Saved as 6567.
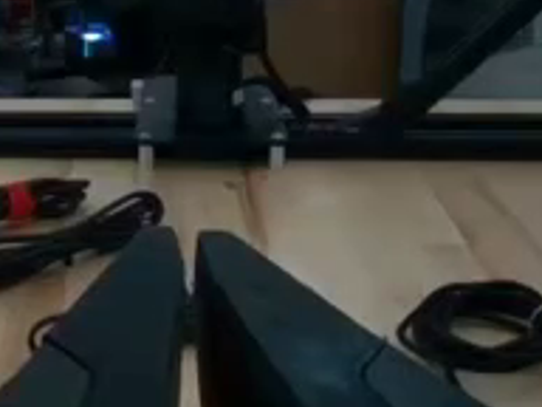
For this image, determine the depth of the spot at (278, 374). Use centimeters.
About 7.6 cm.
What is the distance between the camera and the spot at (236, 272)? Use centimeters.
About 9.5 cm.
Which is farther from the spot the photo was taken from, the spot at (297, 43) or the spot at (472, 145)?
The spot at (297, 43).
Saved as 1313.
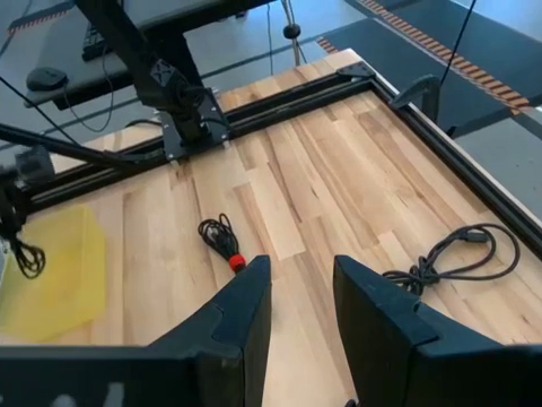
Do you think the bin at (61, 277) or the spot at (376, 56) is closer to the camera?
The bin at (61, 277).
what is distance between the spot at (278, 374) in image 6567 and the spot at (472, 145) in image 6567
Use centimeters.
About 76.1 cm.
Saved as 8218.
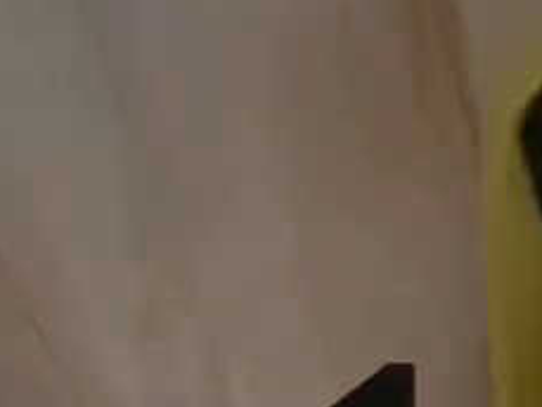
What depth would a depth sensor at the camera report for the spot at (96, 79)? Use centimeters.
About 16.4 cm.
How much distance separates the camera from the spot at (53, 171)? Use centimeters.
About 17.2 cm.
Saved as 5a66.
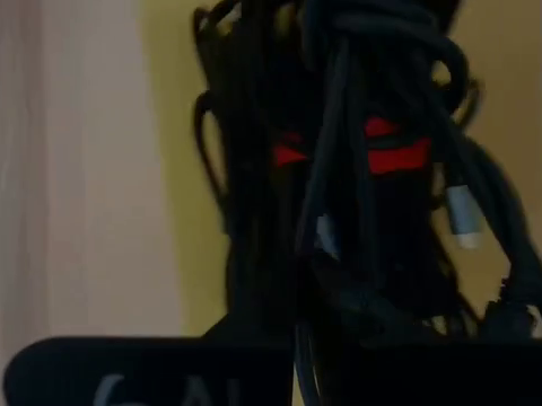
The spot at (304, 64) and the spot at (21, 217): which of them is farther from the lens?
The spot at (21, 217).
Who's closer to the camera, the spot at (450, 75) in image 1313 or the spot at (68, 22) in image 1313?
The spot at (68, 22) in image 1313.
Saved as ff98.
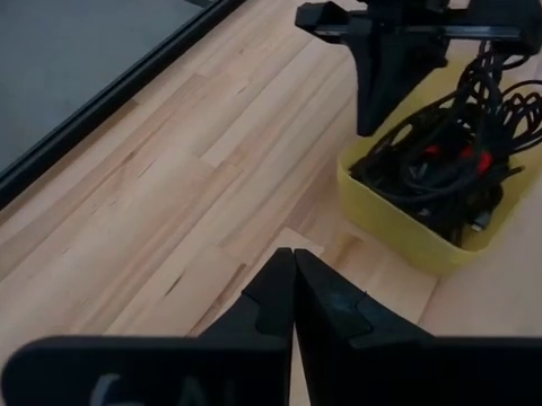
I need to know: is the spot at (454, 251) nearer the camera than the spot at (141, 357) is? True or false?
False.
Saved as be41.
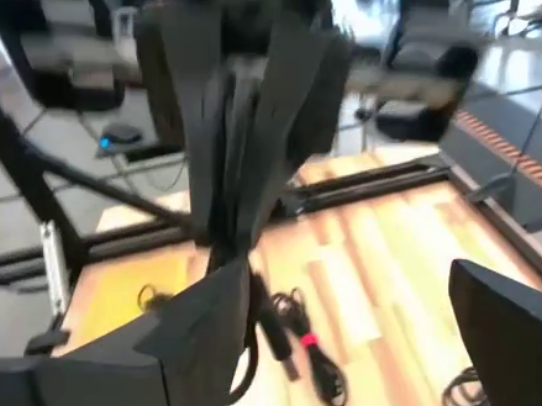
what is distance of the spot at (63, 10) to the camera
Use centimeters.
About 16.7 cm.
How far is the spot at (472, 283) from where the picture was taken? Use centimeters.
About 8.9 cm.
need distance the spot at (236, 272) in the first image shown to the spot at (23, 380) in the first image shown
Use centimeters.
About 3.2 cm.
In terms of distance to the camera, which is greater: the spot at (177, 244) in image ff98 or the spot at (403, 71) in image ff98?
The spot at (177, 244) in image ff98.
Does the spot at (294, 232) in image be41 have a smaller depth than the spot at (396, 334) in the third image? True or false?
False.
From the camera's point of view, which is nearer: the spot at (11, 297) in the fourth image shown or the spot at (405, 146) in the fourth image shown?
The spot at (405, 146) in the fourth image shown.
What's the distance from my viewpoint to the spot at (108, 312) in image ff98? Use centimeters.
About 30.4 cm.
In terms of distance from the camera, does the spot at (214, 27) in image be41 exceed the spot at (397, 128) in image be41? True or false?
False.
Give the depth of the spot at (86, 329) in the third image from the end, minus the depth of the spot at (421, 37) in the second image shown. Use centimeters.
-231.0 cm.
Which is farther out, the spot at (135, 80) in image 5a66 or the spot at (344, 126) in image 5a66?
The spot at (135, 80) in image 5a66.
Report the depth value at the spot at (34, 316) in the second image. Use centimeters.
About 49.6 cm.
